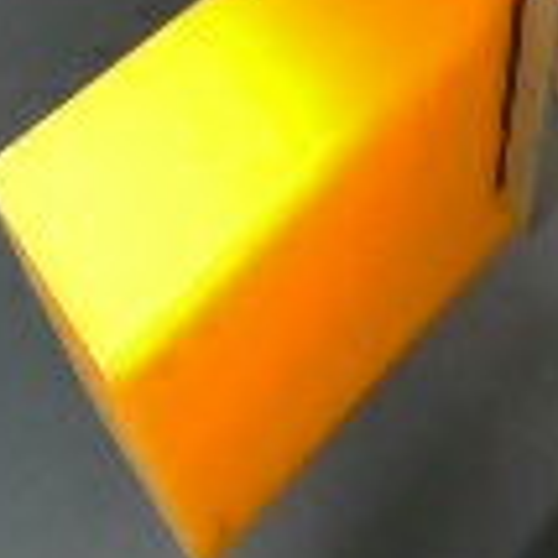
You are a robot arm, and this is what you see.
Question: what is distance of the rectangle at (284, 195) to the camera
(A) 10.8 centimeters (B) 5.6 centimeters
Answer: (A) 10.8 centimeters

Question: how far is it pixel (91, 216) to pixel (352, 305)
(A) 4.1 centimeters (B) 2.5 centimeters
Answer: (A) 4.1 centimeters

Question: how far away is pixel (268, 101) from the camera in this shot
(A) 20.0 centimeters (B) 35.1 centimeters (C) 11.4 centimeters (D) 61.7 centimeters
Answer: (C) 11.4 centimeters

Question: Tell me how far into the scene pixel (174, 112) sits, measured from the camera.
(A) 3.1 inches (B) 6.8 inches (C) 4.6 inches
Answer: (C) 4.6 inches

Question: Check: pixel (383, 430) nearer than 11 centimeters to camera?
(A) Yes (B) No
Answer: (B) No

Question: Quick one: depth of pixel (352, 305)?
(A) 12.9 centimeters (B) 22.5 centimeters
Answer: (A) 12.9 centimeters

